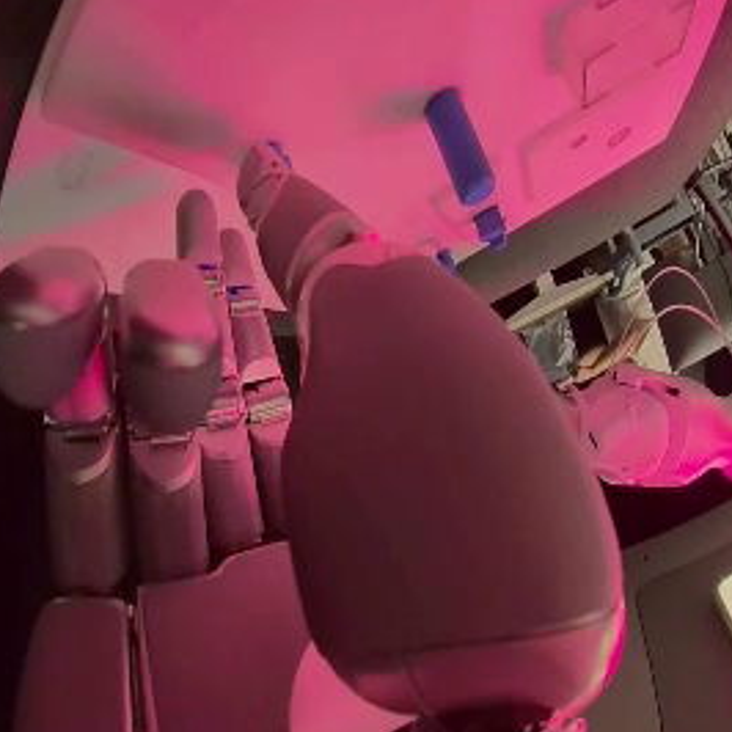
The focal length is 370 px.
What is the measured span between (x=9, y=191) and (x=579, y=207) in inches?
20.32

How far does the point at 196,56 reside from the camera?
0.085 metres

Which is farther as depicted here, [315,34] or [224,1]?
[315,34]

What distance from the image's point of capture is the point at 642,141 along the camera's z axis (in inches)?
10.38

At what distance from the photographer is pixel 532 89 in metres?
0.165

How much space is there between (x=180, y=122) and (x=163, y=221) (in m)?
0.067

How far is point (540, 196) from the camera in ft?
0.971

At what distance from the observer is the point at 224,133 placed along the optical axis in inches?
4.62

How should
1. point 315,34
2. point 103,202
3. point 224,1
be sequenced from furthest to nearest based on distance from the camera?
point 103,202, point 315,34, point 224,1

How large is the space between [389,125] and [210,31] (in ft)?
0.296

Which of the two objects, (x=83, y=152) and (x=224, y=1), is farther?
(x=83, y=152)

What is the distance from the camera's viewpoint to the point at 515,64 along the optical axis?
14.5 centimetres

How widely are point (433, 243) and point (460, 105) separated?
180 mm

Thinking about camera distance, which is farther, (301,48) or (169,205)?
(169,205)

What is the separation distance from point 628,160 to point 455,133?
0.983 ft

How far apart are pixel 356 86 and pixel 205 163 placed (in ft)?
0.209

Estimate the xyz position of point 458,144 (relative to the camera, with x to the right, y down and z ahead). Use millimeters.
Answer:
(36, -67, 129)

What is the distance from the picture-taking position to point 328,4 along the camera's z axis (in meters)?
0.089

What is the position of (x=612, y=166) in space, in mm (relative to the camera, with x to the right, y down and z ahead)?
(243, -147, 295)

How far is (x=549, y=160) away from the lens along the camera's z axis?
0.756 feet

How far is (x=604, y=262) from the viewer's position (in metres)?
1.490

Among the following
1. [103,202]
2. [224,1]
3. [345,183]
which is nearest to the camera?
[224,1]

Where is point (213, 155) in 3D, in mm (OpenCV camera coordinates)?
(-58, -64, 124)
